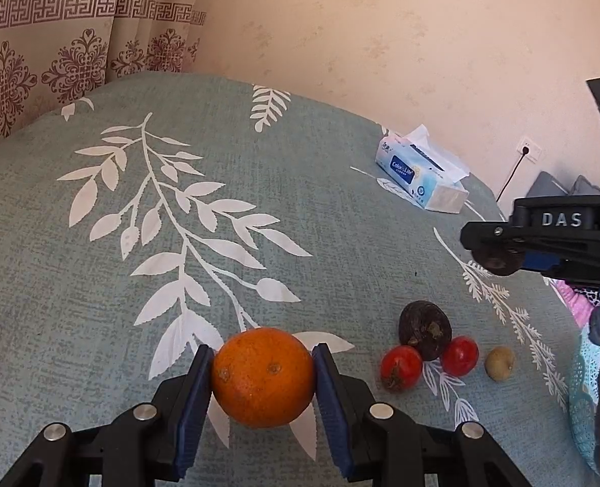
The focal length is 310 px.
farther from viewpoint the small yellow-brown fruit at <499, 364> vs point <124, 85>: Point <124, 85>
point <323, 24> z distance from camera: 91.6 cm
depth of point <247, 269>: 20.5 cm
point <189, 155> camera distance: 28.6 cm
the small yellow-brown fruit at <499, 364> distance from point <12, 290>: 33.9 cm
